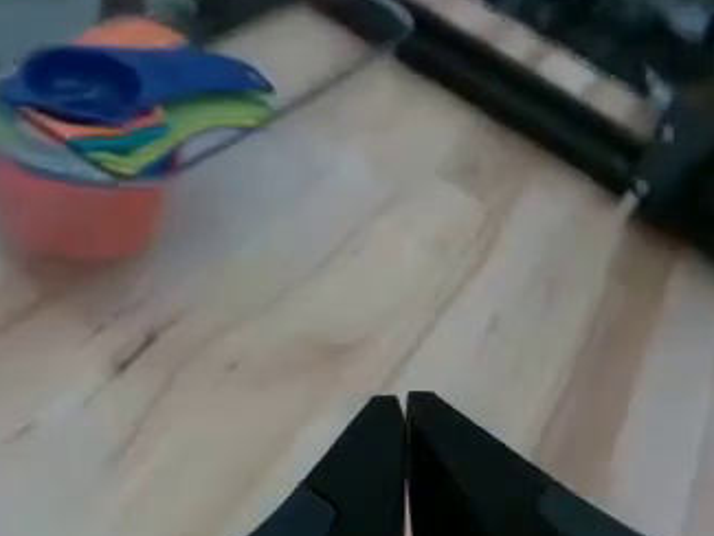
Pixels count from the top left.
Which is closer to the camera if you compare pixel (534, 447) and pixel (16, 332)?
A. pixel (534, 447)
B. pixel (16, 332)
B
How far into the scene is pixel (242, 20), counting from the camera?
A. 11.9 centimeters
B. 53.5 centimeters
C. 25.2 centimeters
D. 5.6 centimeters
B
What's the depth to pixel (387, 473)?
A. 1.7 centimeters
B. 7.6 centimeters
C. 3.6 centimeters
B
